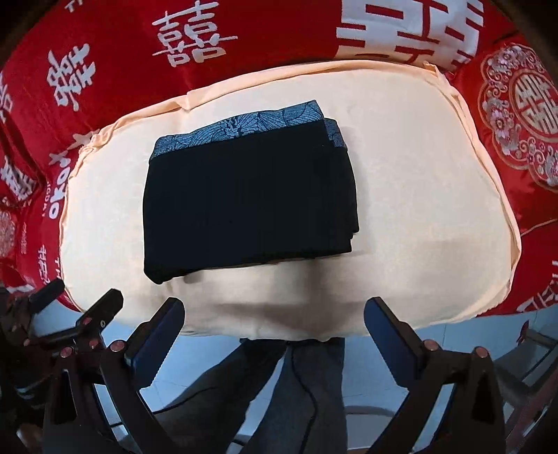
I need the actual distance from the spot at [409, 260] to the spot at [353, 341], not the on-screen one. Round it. The Euclidean distance from the spot at [409, 260] to the spot at [353, 341] measures 28 inches.
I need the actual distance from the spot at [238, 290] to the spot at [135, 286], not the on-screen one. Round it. The Euclidean distance from the spot at [238, 290] to the spot at [135, 286] measures 9 inches.
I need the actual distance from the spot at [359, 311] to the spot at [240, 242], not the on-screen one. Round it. The Euclidean distance from the spot at [359, 311] to the spot at [240, 242] measures 8 inches.
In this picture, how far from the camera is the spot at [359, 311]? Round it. The z-distance from the camera to the spot at [359, 311] is 11 inches.
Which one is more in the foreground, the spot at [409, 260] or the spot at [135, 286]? Between the spot at [409, 260] and the spot at [135, 286], the one more in the foreground is the spot at [409, 260].
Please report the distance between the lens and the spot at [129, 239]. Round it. The depth of the spot at [129, 239] is 14 inches.
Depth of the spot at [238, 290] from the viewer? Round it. The camera is separated from the spot at [238, 290] by 12 inches.
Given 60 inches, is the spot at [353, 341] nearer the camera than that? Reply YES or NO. YES
